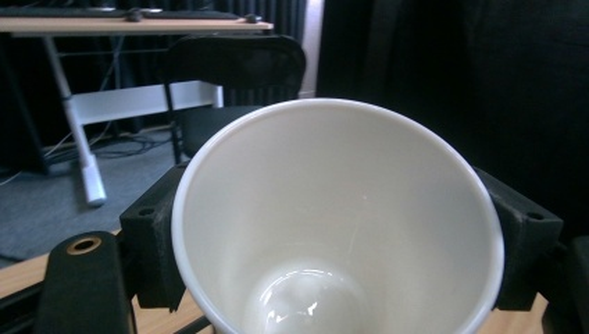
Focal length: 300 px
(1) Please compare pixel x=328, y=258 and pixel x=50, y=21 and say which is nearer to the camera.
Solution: Pixel x=328, y=258.
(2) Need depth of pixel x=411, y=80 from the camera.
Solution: 49.3 inches.
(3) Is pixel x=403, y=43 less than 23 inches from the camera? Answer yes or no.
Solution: No.
